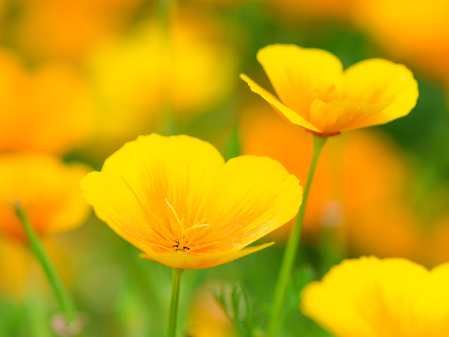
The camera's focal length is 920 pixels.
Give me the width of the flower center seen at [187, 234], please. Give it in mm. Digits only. 11
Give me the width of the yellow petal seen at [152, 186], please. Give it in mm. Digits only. 34
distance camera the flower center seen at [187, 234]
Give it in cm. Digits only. 22.5
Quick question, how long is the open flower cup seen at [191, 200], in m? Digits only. 0.053
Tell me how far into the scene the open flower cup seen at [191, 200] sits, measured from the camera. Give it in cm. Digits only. 23.1
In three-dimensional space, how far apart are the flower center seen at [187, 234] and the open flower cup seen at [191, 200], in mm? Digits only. 10
